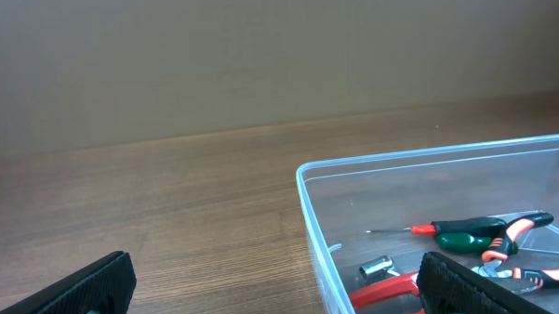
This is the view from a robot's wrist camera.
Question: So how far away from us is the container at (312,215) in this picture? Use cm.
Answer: 23.1 cm

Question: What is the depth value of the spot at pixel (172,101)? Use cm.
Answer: 56.6 cm

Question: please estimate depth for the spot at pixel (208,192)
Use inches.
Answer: 17.0 in

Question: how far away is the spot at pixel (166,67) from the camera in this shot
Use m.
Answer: 0.535 m

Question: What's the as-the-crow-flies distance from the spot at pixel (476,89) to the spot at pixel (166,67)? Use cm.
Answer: 67.4 cm

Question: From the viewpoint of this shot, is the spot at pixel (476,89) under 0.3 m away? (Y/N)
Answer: N

